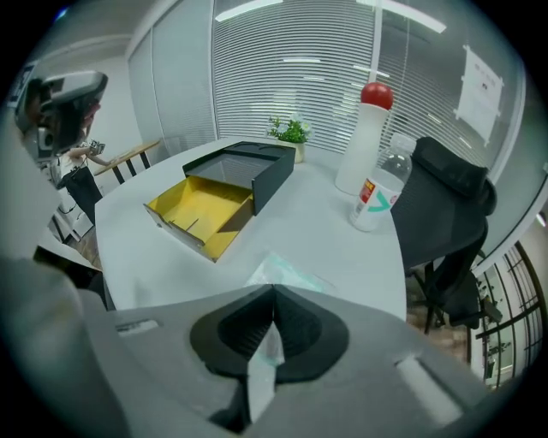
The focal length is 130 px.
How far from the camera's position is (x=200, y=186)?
32.1 centimetres

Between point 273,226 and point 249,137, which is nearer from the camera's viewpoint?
point 273,226

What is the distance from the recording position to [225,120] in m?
0.90

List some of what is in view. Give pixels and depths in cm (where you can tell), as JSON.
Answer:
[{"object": "open yellow drawer", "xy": [198, 210], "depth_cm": 26.0}, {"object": "white bottle", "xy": [365, 146], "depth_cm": 26.1}, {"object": "black box", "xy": [248, 167], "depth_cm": 28.5}, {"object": "water bottle", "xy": [376, 196]}, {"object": "small packet", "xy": [287, 275]}]

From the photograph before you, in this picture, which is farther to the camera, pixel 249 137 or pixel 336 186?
pixel 249 137

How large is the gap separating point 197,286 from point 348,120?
3.155 ft

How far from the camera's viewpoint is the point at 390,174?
167 millimetres

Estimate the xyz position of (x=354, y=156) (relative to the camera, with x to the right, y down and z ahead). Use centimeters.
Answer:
(20.9, -17.0, 29.2)

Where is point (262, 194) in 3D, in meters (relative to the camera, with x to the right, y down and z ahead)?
(-0.027, -0.052, 0.258)

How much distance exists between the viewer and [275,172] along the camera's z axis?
11.16 inches

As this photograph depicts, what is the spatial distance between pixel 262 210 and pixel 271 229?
5.9 centimetres

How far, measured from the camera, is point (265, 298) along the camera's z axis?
9.2cm

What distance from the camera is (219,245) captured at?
0.18 meters

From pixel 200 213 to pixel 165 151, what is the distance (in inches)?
87.63

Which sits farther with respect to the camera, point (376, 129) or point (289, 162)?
point (289, 162)

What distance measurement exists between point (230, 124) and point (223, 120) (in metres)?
0.09

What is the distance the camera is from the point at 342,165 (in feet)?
1.11

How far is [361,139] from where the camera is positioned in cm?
25.9
